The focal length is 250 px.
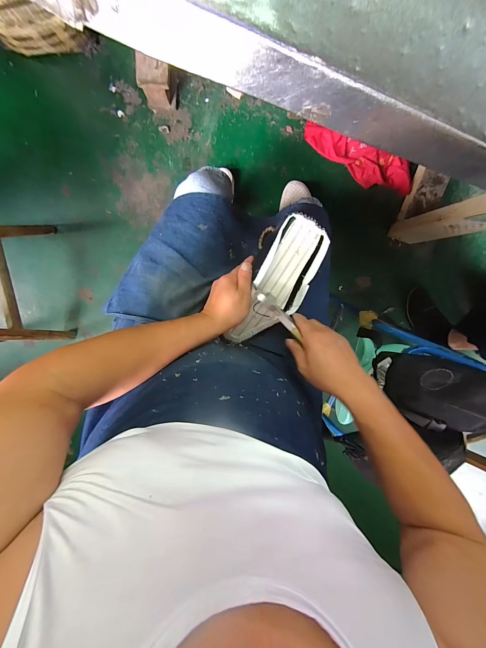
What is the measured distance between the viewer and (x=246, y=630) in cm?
14.2

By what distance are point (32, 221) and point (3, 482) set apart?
3.365 ft

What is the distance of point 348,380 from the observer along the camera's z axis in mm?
329

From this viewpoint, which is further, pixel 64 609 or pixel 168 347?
pixel 168 347

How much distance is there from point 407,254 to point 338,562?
3.714 feet

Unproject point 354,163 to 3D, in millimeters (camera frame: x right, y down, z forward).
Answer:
(407, -585, 907)

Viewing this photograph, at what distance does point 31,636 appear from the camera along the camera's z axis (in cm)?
11.4

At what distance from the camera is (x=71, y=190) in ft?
2.93

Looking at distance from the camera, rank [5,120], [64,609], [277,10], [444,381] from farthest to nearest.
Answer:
1. [5,120]
2. [444,381]
3. [277,10]
4. [64,609]

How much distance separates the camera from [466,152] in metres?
0.28

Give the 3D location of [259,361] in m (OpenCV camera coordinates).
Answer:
(0.027, 0.059, 0.403)

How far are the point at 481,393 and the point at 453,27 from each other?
0.56 metres

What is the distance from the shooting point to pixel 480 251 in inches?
39.96

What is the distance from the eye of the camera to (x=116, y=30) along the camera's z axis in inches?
10.53

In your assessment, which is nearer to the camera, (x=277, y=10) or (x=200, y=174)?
(x=277, y=10)

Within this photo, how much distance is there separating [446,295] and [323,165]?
2.231 ft

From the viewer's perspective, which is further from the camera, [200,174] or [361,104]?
[200,174]

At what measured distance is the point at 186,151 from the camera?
0.90 m

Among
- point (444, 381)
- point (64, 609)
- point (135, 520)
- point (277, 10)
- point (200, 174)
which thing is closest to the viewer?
point (64, 609)

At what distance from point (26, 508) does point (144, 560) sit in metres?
0.09

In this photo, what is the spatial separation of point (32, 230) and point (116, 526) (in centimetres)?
100.0

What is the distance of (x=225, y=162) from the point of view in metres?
0.91

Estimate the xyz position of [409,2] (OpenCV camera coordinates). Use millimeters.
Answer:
(167, -323, 249)
